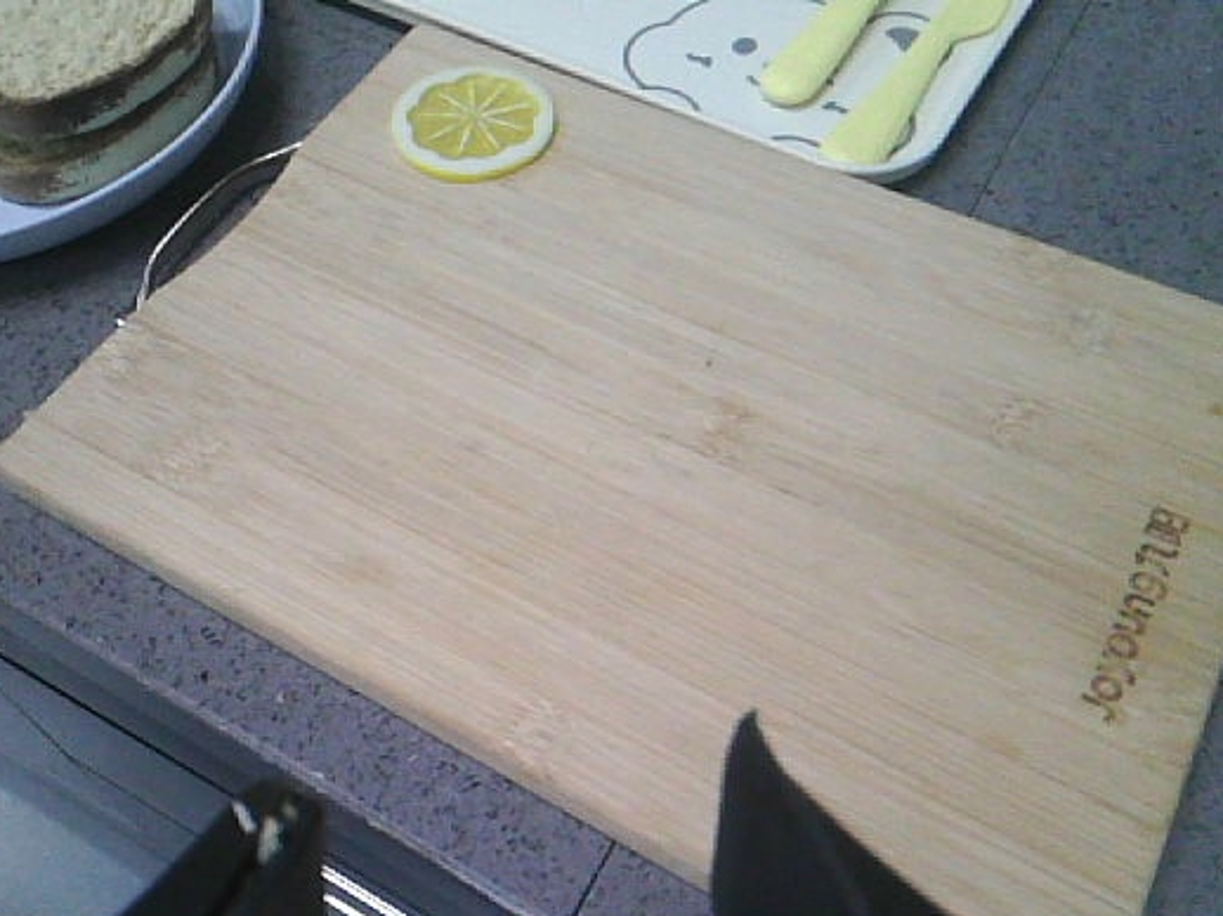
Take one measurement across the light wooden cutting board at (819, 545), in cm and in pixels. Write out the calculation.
Real span ≈ 32.7 cm
Endpoints: (145, 306), (1213, 685)
Span in pixels = √((1213 − 145)² + (685 − 306)²) = 1133 px
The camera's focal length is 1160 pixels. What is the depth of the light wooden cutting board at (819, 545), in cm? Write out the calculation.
Depth = focal length × real span / span in pixels = 1160 × 32.7 / 1133 = 33.5 cm
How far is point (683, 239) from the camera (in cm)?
38.6
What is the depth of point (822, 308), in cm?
36.8
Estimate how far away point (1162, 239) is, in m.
0.401
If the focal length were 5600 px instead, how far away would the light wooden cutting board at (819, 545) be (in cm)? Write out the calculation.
Depth = focal length × real span / span in pixels = 5600 × 32.7 / 1133 = 161.6 cm
